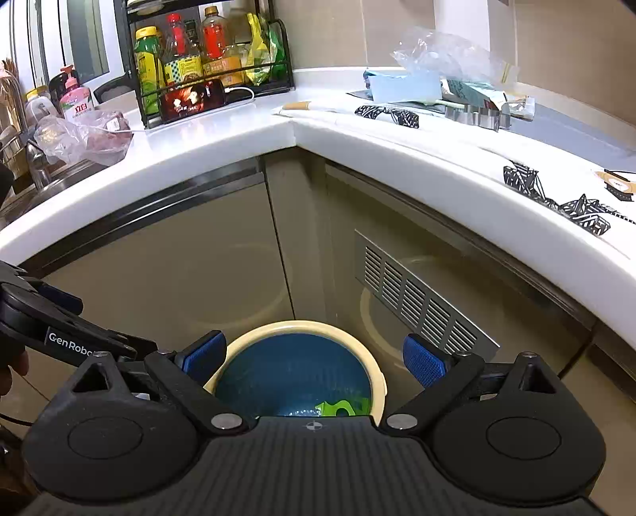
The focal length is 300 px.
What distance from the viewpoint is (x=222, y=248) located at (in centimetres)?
43.0

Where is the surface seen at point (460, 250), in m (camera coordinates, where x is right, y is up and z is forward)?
(0.126, 0.012, 0.237)

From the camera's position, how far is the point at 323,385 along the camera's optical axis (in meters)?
0.619

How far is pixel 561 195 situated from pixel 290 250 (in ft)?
1.359

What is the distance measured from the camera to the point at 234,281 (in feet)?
1.549

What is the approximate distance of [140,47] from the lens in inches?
19.25

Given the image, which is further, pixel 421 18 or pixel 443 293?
pixel 421 18

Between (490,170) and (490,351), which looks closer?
(490,170)

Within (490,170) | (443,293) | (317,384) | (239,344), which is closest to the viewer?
(490,170)

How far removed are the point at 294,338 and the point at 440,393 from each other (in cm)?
49.9

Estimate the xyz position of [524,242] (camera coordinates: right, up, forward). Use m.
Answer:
(0.133, 0.014, 0.156)

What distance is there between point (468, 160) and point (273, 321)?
1.527 feet

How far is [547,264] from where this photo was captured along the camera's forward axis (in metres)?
0.144

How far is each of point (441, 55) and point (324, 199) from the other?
11.81 inches

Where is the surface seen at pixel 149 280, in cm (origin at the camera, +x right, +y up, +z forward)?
(-24.5, -2.4, 38.9)

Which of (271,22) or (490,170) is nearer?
(490,170)

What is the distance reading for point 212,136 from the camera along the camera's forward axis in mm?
364

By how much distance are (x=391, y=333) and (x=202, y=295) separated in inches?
11.73

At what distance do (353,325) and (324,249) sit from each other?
0.149 meters

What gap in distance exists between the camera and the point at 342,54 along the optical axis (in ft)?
1.785

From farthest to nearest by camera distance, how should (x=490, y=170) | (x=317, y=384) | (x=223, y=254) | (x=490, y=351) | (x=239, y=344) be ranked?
(x=317, y=384) > (x=239, y=344) > (x=223, y=254) > (x=490, y=351) > (x=490, y=170)

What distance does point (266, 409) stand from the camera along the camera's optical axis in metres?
0.645

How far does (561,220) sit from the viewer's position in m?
0.131
